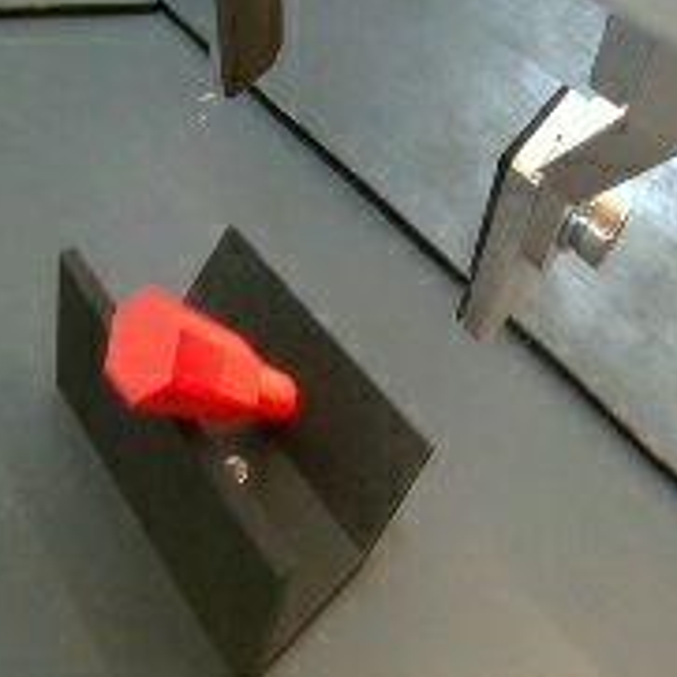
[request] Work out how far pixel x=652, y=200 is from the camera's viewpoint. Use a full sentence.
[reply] From the viewpoint of this photo, pixel x=652, y=200 is 34.7 centimeters away.
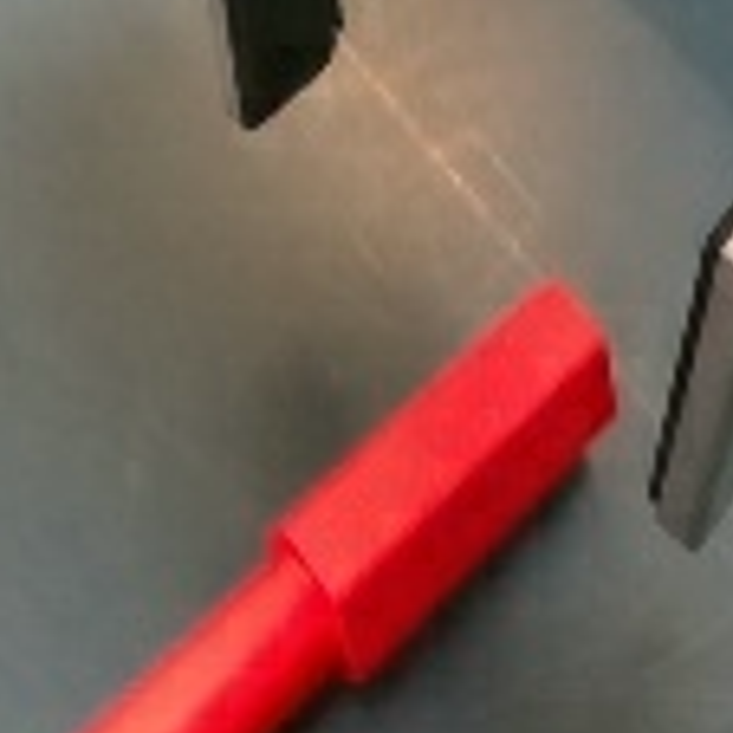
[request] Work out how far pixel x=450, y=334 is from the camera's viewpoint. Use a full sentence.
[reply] From the viewpoint of this photo, pixel x=450, y=334 is 18.3 centimeters away.
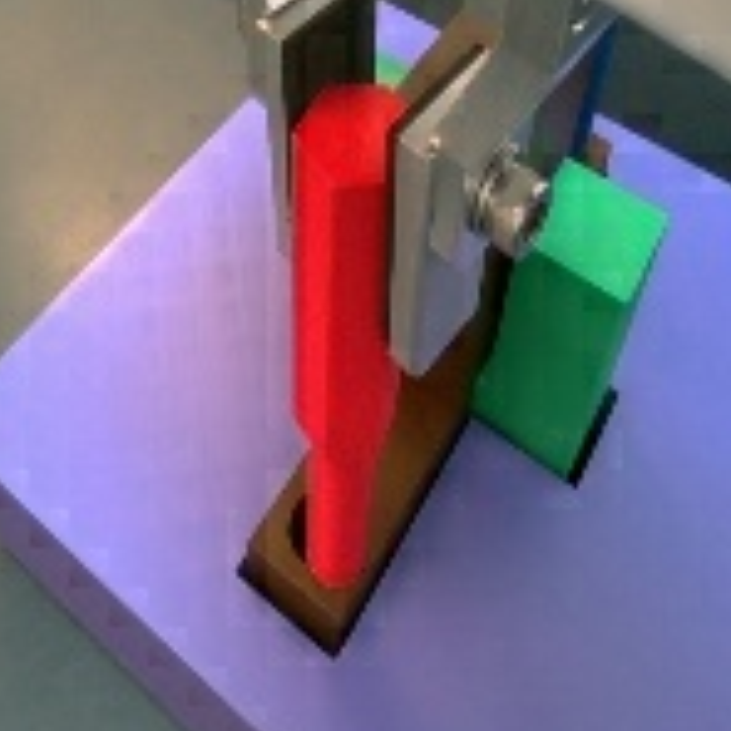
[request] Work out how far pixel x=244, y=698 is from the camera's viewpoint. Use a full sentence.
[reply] From the viewpoint of this photo, pixel x=244, y=698 is 19.2 centimeters away.
